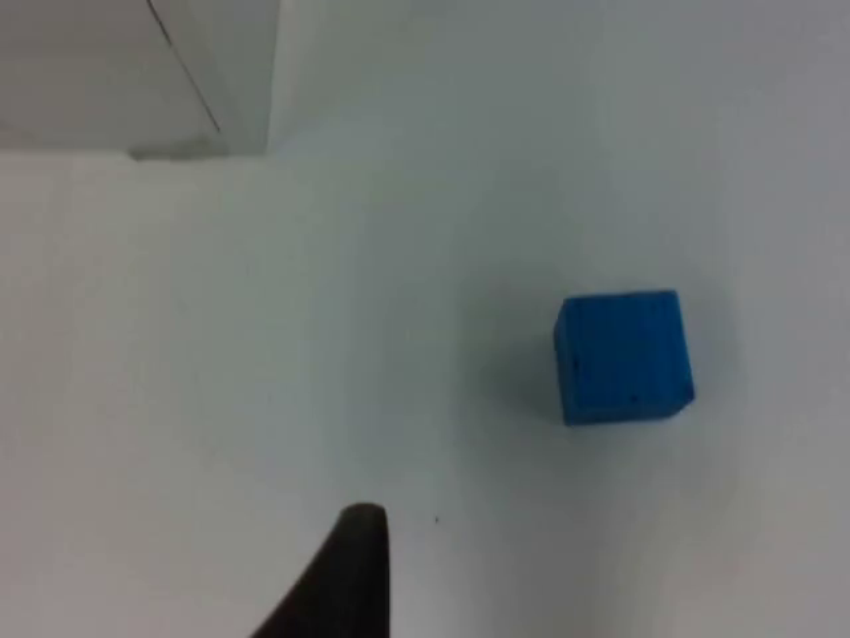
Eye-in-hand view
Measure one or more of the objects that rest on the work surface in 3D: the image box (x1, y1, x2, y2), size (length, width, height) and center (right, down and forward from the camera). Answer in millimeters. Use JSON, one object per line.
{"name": "blue cube", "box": [554, 291, 695, 425], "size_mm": [51, 50, 51], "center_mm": [85, 22, 364]}

